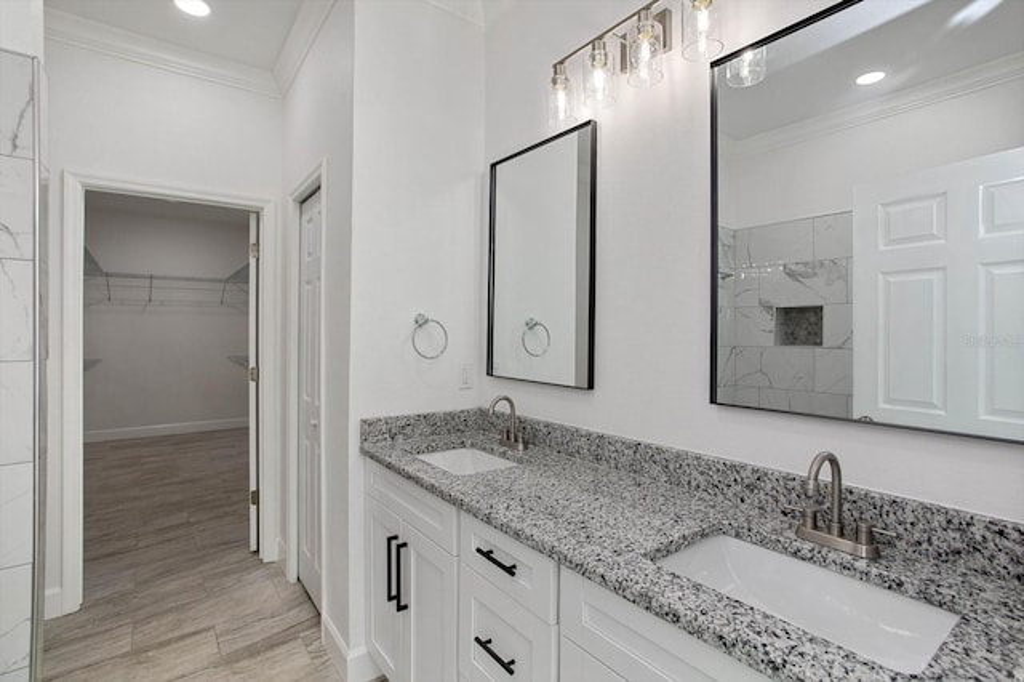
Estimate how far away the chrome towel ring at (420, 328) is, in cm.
217.2
